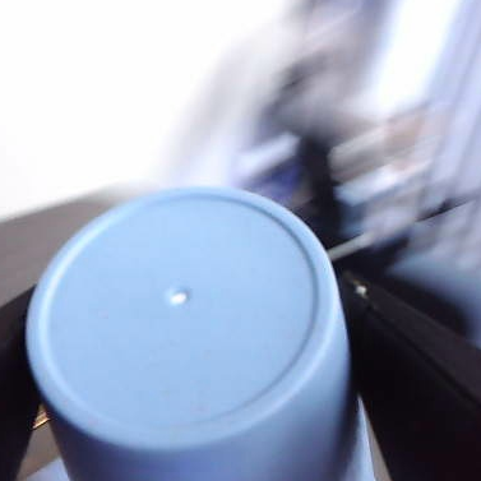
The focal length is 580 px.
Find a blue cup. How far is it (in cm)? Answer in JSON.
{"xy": [188, 347], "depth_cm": 9.3}
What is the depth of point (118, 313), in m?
0.100
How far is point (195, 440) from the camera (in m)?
0.083
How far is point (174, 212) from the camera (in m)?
0.115
